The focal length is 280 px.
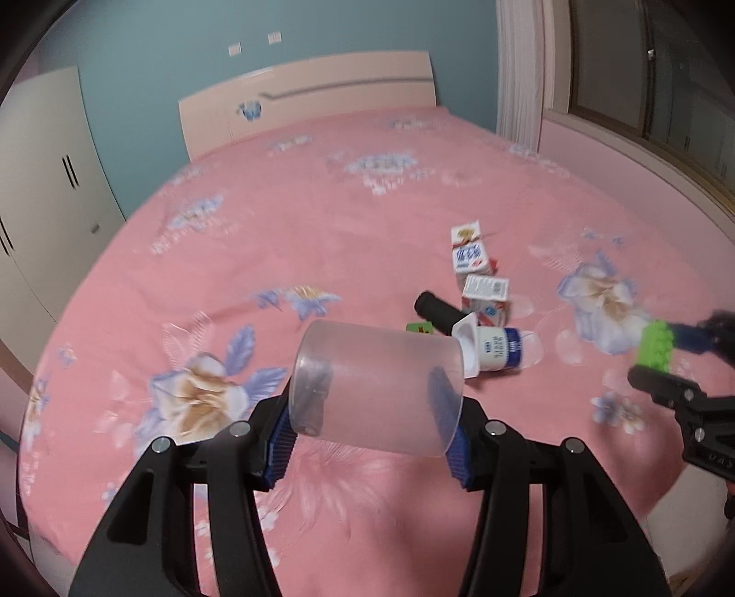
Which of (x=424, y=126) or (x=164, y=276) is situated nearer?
(x=164, y=276)

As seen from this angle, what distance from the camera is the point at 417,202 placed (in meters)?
0.574

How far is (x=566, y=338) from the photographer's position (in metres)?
0.294

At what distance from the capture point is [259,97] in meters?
1.368

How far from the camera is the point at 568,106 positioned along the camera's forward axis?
1.171 meters

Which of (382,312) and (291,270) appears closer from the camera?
(382,312)

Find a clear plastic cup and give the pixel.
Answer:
(377, 386)

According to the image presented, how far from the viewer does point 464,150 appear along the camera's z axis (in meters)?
0.841

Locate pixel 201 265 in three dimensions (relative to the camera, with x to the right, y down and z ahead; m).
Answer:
(-0.344, -0.080, 0.495)

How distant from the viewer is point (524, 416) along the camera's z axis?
0.240 metres

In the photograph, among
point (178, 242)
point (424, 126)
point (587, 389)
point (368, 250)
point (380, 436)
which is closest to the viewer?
point (380, 436)

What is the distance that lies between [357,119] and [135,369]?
1658mm

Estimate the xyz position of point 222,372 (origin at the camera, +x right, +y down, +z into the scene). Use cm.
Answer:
(-19.3, 8.7, 32.3)

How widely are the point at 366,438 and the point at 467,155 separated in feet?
3.123

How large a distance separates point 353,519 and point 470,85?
2.358 m

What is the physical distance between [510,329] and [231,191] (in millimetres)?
904

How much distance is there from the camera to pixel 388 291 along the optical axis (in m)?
0.391

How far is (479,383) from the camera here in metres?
0.281
